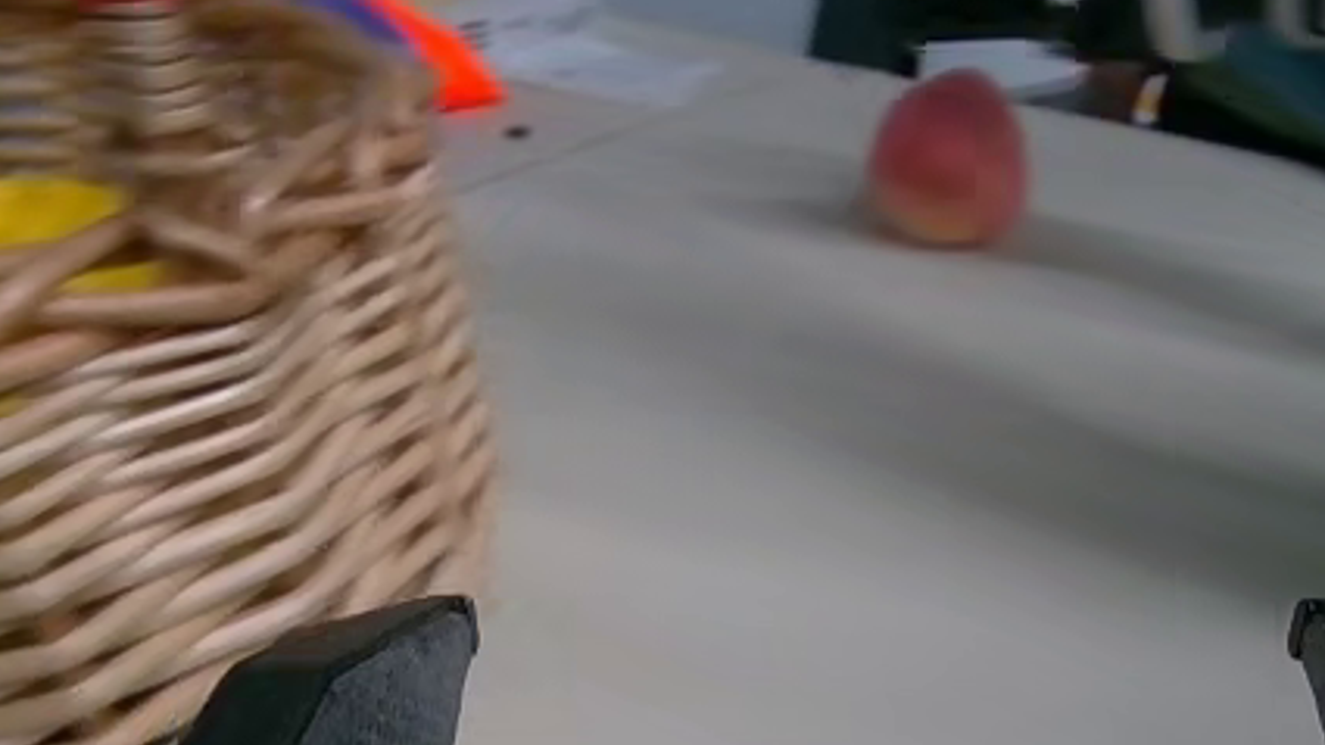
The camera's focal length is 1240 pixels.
camera depth of the peach ... 487 millimetres.
width of the peach in scene ... 64 millimetres.
